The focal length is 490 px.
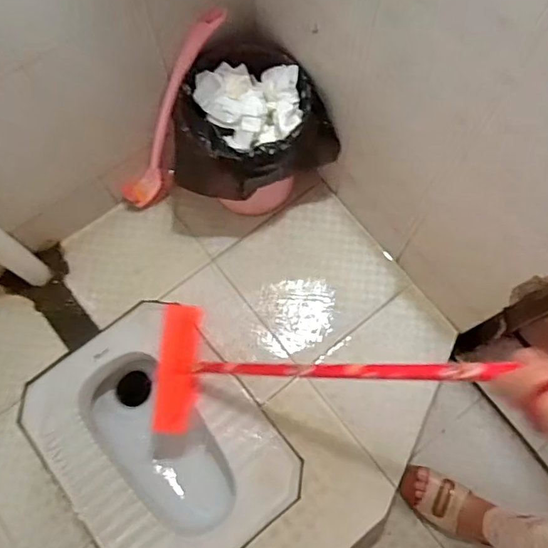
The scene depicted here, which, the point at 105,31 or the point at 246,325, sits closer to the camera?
the point at 105,31

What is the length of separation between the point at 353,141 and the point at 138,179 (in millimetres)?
450

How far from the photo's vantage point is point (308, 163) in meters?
0.92

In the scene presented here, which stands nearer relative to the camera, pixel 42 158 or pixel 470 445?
pixel 42 158

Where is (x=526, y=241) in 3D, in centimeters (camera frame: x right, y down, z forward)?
(33.6, -4.3, 65.3)

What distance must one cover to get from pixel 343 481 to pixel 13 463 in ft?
2.00

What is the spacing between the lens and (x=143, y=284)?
1.03 meters

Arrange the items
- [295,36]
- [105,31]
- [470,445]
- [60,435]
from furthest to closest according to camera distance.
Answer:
[470,445] > [60,435] > [295,36] > [105,31]

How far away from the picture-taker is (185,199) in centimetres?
108.2

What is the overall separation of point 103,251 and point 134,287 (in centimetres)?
10.6

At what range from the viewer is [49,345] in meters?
0.98

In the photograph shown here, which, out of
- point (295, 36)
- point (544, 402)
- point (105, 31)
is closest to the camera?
point (544, 402)

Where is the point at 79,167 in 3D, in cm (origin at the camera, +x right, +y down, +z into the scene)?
(-36.1, -19.5, 93.8)

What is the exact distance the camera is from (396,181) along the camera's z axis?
0.85 metres

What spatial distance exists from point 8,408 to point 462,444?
36.36 inches

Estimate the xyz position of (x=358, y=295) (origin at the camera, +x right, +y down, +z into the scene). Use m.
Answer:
(0.176, 0.045, 1.021)

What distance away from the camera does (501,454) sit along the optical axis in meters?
1.01

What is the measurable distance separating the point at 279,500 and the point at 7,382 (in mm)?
569

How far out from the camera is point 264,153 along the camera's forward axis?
0.81 m

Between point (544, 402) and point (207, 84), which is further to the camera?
point (207, 84)

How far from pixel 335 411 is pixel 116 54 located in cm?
72.2

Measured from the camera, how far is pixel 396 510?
101.3 centimetres

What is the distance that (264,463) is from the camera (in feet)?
3.02
